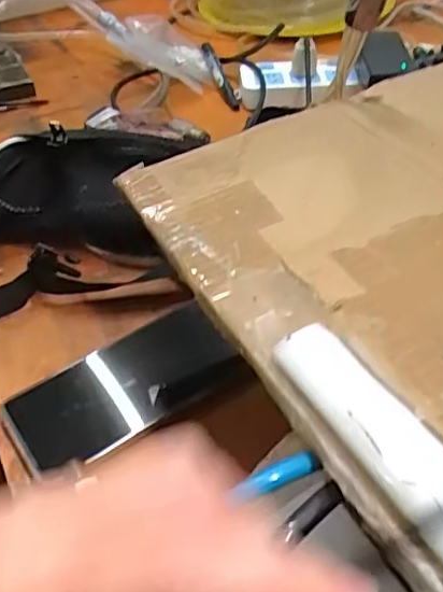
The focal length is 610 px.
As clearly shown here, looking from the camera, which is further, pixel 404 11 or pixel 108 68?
pixel 404 11

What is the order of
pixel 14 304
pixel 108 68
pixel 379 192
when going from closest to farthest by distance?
1. pixel 379 192
2. pixel 14 304
3. pixel 108 68

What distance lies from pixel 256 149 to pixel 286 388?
0.189m

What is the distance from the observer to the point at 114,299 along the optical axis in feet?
1.591

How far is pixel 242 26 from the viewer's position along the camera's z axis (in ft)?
2.800

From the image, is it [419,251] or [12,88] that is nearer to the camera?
[419,251]

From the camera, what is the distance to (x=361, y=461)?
20.3 centimetres

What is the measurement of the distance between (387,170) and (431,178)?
2.4 cm

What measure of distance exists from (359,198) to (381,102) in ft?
0.385

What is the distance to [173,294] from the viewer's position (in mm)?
488

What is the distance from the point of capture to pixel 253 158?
0.367m

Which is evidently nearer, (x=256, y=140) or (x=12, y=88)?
(x=256, y=140)

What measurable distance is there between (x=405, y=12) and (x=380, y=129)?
0.673 meters

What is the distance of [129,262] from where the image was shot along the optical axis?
50.8 centimetres

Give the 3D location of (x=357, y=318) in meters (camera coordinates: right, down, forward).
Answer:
(0.059, 0.009, 0.265)

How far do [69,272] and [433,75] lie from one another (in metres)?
0.315

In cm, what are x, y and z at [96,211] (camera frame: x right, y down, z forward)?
(-10.6, -7.2, 51.4)

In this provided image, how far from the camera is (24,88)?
29.90 inches

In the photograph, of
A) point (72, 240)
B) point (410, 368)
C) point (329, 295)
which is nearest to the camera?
point (410, 368)

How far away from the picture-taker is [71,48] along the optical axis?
857 millimetres

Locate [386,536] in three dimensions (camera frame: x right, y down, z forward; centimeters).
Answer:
(5.2, 7.6, 19.6)

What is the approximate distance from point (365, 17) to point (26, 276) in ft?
1.009

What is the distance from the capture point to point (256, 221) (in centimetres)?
32.4
